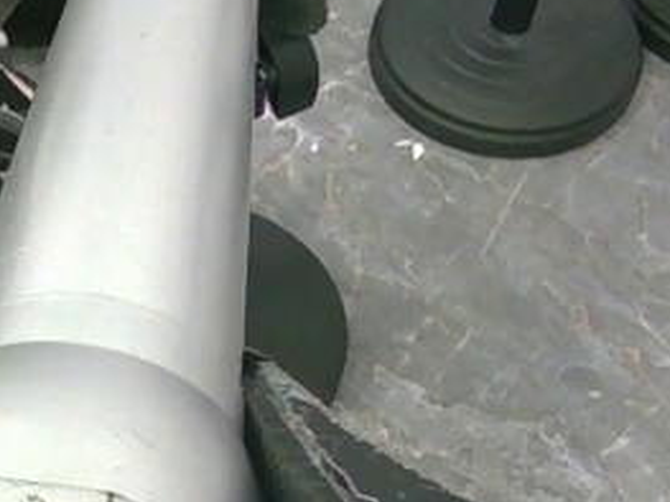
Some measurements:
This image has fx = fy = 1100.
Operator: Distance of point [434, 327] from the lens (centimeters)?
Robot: 44.1 cm
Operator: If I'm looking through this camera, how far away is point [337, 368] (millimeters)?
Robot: 420 mm
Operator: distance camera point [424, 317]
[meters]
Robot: 0.443 m
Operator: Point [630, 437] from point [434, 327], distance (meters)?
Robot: 0.076 m
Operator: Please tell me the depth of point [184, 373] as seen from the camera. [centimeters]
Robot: 11.2 cm
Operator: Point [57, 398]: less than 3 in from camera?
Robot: no
